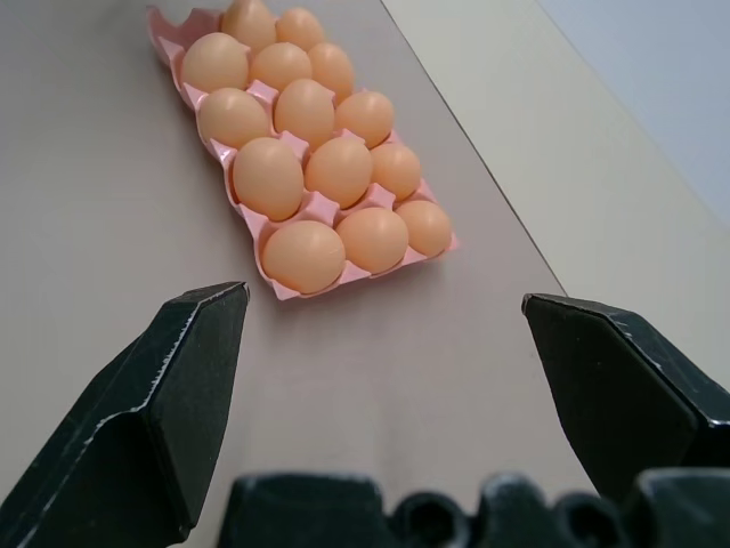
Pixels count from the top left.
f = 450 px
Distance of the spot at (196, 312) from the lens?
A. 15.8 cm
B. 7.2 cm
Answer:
B.
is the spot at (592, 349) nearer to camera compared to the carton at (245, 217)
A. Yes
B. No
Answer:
A.
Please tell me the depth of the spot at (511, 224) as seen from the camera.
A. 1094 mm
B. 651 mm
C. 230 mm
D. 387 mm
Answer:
D.
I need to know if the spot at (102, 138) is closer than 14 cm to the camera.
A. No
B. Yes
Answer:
A.
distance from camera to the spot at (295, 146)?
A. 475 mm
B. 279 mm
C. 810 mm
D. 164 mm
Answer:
B.
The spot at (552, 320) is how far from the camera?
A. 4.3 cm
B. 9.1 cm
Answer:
B.
